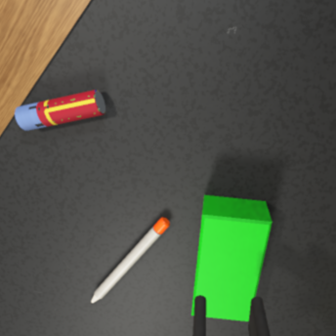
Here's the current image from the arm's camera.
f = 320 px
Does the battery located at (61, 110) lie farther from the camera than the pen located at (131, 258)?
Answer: No.
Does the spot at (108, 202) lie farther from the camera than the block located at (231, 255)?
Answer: Yes.
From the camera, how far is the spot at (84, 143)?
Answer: Close to 21.2 centimetres.
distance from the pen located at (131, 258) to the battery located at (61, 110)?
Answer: Looks like 11.0 centimetres.
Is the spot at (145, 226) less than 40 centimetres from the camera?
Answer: Yes.
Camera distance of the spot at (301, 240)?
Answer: 21.4 centimetres or so.
